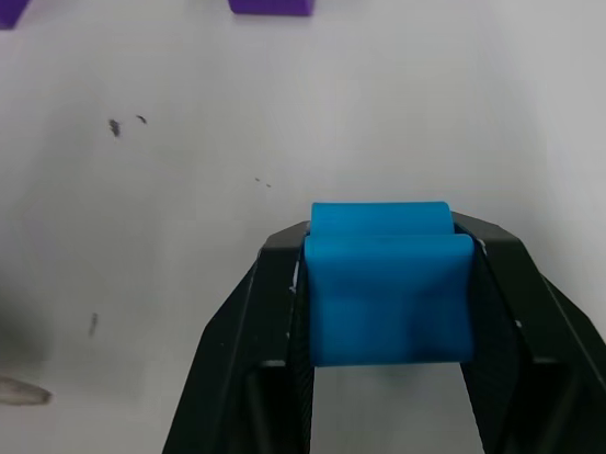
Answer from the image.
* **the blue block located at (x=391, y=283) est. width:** 0.03 m.
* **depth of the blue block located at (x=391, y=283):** 0.08 m.
